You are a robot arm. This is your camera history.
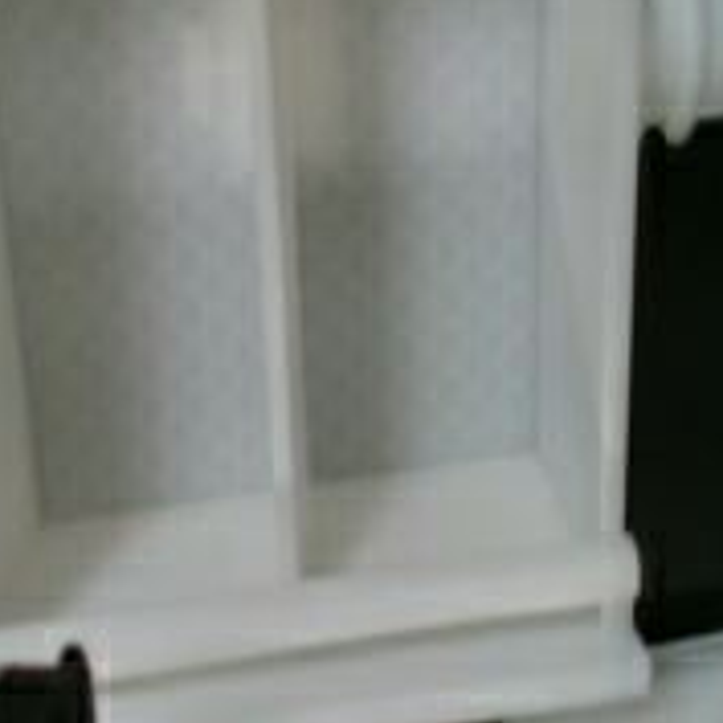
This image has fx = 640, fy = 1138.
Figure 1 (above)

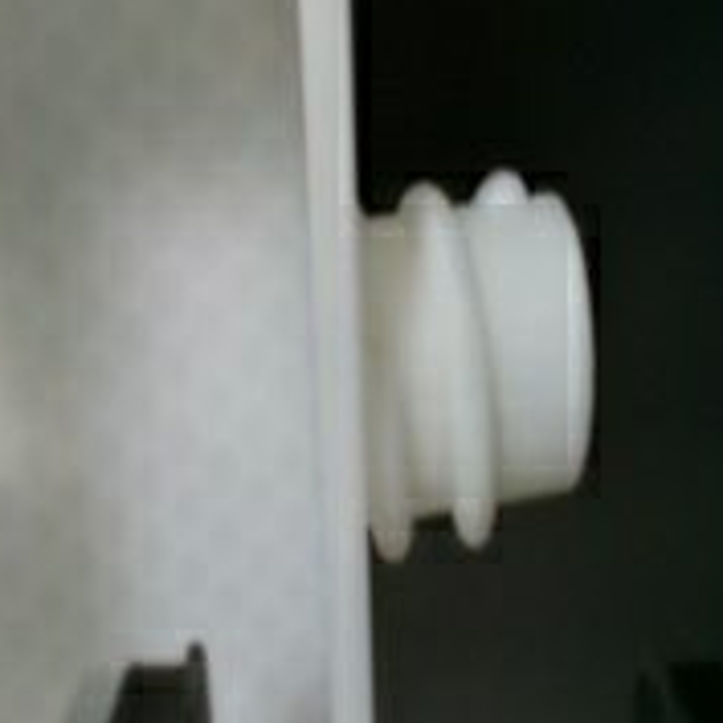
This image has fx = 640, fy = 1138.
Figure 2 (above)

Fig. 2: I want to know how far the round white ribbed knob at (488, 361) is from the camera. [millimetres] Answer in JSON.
{"estimate_mm": 70}
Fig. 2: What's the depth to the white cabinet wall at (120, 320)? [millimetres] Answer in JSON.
{"estimate_mm": 101}
